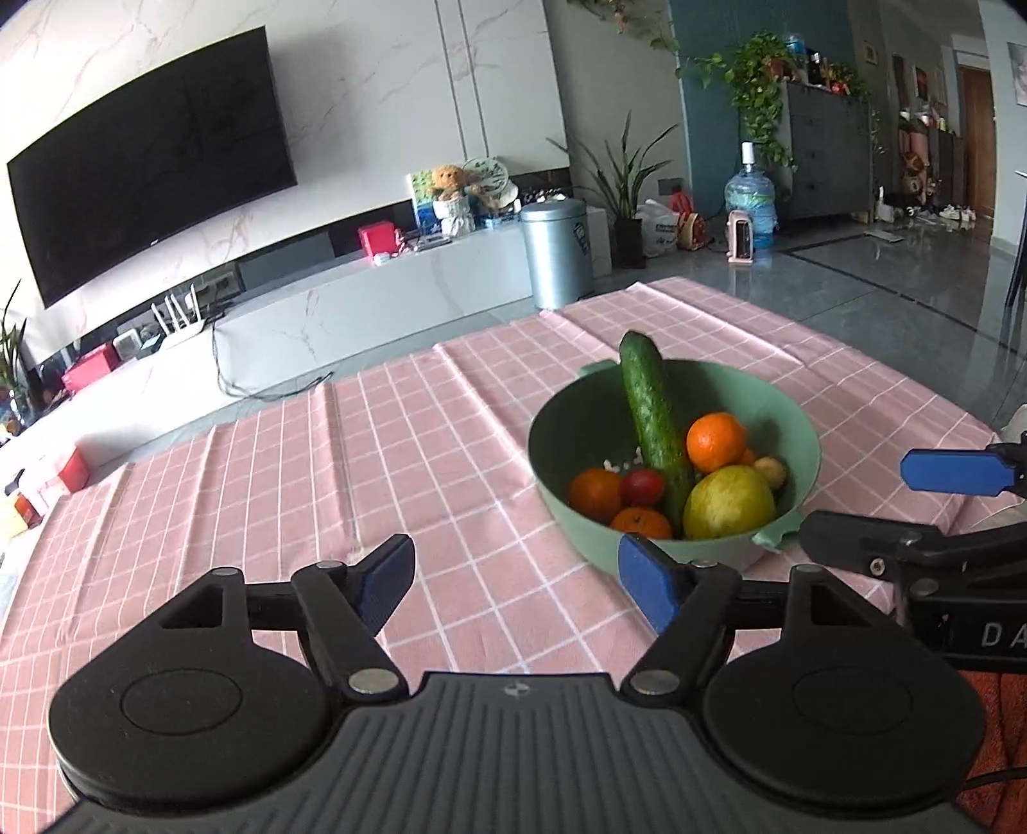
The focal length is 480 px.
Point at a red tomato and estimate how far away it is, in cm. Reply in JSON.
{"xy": [644, 486], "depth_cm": 30.6}
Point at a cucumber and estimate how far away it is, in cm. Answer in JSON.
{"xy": [652, 411], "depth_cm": 32.8}
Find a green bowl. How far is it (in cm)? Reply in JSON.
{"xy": [796, 424], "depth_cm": 29.2}
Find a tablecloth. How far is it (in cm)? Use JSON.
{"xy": [289, 475], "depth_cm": 45.8}
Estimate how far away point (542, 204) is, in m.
1.626
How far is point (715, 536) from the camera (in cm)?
26.1
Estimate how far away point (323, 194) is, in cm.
160.2
